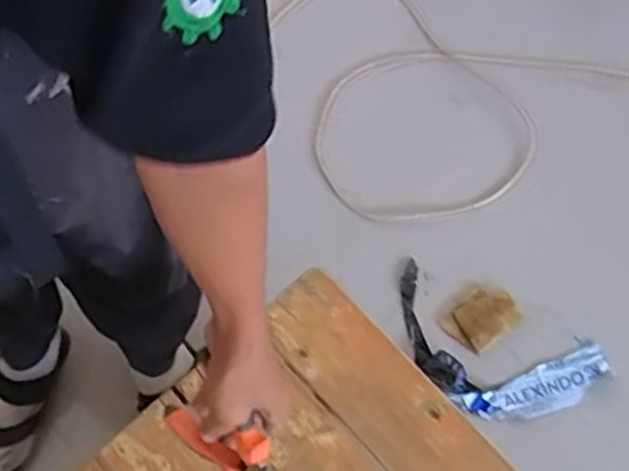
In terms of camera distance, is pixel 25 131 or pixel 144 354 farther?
pixel 144 354

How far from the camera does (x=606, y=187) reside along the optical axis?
1.39 metres

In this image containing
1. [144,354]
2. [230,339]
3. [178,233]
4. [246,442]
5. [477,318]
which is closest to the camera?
[178,233]

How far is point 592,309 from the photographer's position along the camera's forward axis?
137.9 cm

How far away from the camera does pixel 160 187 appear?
46.2 cm

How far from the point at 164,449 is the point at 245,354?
213 mm

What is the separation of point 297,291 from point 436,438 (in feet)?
0.67

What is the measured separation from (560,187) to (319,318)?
81.9cm

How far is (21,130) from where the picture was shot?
1.884 feet

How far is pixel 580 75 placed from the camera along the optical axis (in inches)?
55.81

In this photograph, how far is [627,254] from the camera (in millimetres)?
1369

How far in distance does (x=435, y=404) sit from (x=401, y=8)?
93.3 cm

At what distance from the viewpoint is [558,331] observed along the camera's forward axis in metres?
1.19

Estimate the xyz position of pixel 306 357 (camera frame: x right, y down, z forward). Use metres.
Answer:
(-0.008, 0.123, 0.759)

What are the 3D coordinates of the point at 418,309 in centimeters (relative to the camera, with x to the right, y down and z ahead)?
(16.7, 11.9, 120.0)

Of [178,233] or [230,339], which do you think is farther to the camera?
[230,339]

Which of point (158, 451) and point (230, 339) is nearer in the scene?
point (230, 339)

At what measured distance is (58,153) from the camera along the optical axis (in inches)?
24.27

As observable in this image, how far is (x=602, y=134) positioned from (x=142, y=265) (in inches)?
36.70

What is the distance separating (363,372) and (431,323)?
454 millimetres

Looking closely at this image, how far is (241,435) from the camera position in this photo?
633 millimetres

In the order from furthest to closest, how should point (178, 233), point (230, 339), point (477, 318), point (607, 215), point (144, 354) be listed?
point (607, 215)
point (477, 318)
point (144, 354)
point (230, 339)
point (178, 233)

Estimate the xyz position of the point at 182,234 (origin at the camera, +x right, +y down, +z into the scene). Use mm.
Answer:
(-87, 0, 496)
